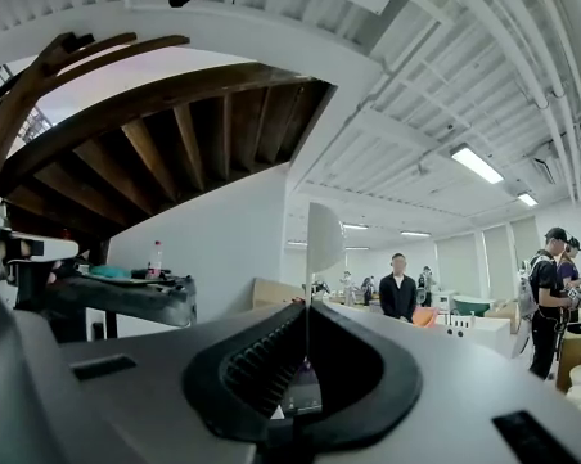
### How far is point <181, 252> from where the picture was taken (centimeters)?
176.7 cm

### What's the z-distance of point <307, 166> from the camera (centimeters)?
205.3 cm

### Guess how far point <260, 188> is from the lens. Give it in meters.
2.111 m

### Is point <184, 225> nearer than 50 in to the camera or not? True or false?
False

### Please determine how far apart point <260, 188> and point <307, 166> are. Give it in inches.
22.8 in

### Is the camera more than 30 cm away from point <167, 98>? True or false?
True

